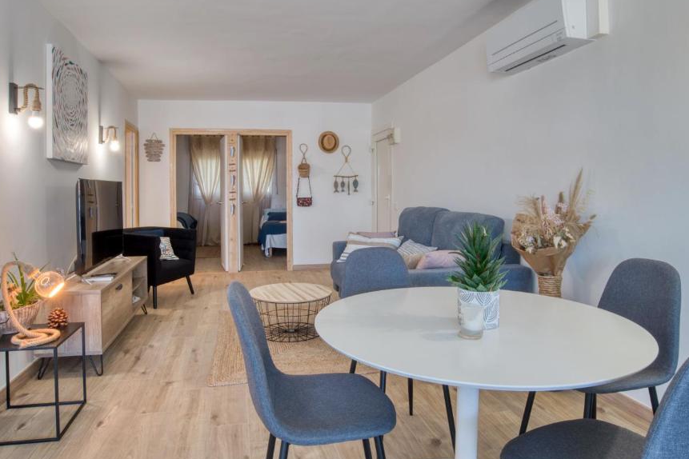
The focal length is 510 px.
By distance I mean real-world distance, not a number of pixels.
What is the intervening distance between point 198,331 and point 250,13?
8.12 feet

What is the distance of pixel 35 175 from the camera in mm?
3288

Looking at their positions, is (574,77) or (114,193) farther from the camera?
(114,193)

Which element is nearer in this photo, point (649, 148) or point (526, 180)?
point (649, 148)

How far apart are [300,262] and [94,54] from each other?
12.4ft

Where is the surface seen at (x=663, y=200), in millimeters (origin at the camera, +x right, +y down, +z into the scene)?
(1531, -140, 2416)

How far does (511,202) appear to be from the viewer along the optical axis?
3714mm

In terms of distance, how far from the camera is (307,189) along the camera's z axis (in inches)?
289

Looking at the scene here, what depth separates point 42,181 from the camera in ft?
11.2

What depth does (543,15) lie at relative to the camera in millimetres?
2931

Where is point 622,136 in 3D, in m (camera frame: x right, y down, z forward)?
(1.46, -0.49, 2.65)

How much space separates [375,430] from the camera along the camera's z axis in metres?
1.50

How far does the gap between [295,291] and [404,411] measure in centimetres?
157

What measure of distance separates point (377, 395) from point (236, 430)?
1.11 meters

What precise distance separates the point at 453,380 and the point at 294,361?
2411 mm

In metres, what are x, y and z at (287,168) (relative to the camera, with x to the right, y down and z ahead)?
(-0.79, -0.85, 7.17)

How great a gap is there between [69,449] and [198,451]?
569 millimetres

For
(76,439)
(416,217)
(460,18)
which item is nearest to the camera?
(76,439)

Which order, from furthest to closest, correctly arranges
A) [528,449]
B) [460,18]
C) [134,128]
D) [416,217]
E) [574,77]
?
[134,128] → [416,217] → [460,18] → [574,77] → [528,449]

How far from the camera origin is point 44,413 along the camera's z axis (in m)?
2.72

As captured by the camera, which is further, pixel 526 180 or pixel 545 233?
pixel 526 180

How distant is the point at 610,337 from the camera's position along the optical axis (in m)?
1.49

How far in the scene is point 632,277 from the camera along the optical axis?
2033 millimetres
